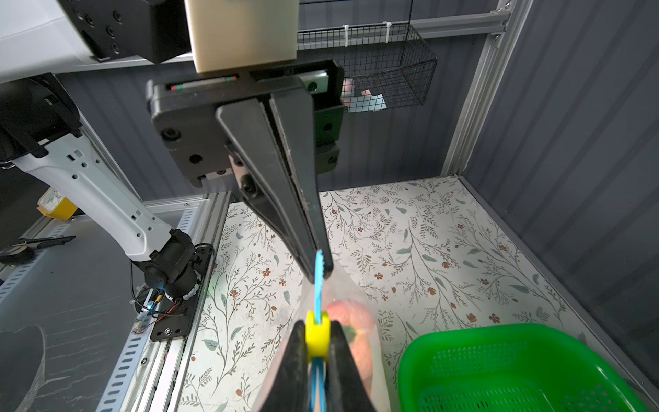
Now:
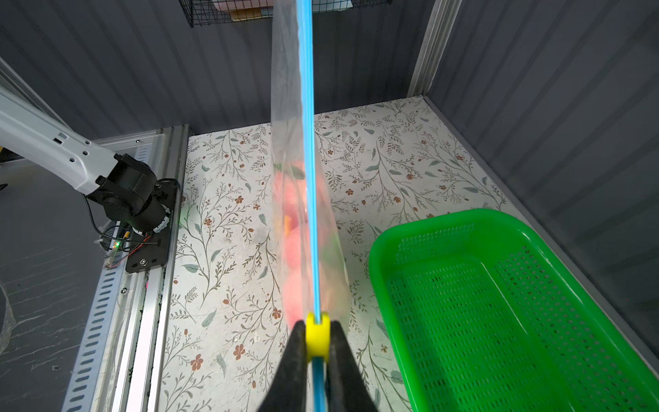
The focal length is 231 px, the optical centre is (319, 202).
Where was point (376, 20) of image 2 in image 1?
[410, 110]
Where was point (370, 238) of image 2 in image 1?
[400, 335]
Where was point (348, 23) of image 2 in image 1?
[382, 114]
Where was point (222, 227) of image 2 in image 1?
[247, 301]
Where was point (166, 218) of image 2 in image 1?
[196, 286]
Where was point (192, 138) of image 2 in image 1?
[232, 205]
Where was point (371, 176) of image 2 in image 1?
[402, 260]
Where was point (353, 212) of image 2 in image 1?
[382, 300]
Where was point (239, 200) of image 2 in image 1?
[266, 273]
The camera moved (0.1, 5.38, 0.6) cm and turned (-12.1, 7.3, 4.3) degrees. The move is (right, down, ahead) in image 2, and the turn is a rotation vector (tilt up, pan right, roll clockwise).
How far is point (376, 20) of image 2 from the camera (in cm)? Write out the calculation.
Match in image 1: (410, 110)
Lens distortion: small, but non-square pixels can throw off triangulation
Depth ~ 58.7 cm
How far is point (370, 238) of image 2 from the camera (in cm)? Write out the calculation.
Match in image 1: (400, 335)
Lens distortion: small, but non-square pixels can throw off triangulation
Depth ~ 46.1 cm
